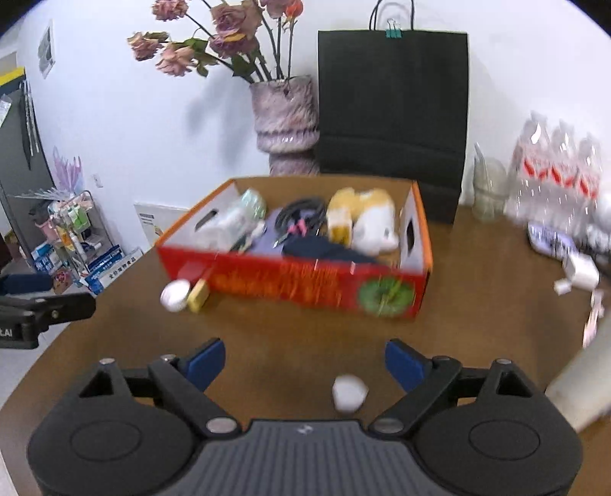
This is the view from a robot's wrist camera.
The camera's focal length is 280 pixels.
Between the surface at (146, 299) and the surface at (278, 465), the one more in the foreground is the surface at (278, 465).
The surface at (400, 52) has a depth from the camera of 12 inches.
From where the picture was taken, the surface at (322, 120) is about 17 inches away.
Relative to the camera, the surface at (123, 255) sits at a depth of 57 inches.
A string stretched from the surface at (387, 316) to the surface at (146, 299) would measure 12 inches.
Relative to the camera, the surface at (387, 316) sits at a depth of 12 inches.
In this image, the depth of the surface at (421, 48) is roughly 11 inches.
